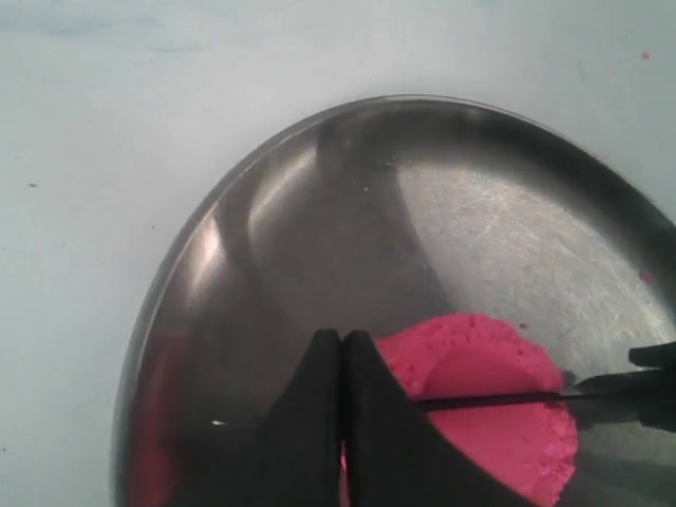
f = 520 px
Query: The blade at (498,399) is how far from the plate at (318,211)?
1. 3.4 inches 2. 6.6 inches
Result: 1
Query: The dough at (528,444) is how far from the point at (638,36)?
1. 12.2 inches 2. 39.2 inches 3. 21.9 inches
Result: 1
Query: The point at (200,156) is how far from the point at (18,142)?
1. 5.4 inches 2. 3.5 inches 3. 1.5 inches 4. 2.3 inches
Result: 4
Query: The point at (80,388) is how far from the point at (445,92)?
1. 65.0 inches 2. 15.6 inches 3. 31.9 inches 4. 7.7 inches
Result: 4
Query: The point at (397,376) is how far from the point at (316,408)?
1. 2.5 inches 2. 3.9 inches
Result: 1
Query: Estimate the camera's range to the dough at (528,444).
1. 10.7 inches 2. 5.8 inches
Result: 2
